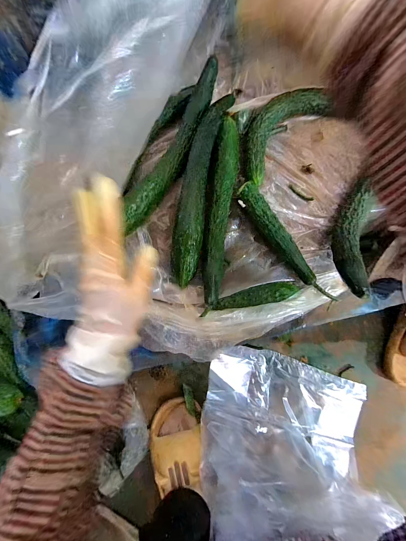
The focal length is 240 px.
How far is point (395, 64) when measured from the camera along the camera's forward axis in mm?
136

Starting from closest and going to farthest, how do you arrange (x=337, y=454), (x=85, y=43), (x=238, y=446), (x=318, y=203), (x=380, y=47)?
(x=380, y=47)
(x=85, y=43)
(x=318, y=203)
(x=238, y=446)
(x=337, y=454)

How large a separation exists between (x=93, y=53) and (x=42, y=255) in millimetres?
195

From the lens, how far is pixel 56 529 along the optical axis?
182 millimetres

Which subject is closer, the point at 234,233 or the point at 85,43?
the point at 85,43

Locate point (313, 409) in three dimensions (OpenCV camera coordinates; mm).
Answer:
(223, 281, 485)

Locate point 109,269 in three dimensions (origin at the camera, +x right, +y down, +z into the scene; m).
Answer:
(-0.089, -0.002, 0.226)

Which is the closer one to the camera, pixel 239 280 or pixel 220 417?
pixel 239 280

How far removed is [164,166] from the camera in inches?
13.16

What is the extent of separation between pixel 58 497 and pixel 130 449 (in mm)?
340

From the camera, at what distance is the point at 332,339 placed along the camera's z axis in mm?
517

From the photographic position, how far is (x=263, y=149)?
13.65 inches

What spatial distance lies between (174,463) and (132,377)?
162 millimetres

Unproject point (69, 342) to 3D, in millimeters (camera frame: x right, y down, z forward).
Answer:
(-122, 66, 220)

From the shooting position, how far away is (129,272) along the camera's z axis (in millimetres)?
237

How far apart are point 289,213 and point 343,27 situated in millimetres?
238

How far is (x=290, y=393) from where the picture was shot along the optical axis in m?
0.490

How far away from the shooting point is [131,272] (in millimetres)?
238

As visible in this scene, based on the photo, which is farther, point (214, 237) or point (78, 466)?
point (214, 237)

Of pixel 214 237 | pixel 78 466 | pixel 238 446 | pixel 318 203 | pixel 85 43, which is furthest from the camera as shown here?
pixel 238 446

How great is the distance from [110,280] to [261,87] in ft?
1.255

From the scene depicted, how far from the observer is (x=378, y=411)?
1.650ft

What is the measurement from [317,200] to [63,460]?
431mm
